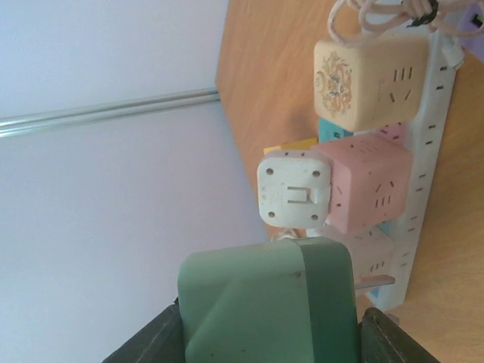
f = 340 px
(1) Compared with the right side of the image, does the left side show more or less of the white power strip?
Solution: less
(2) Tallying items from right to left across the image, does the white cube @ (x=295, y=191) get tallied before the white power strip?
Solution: no
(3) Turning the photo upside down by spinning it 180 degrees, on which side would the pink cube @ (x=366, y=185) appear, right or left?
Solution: left
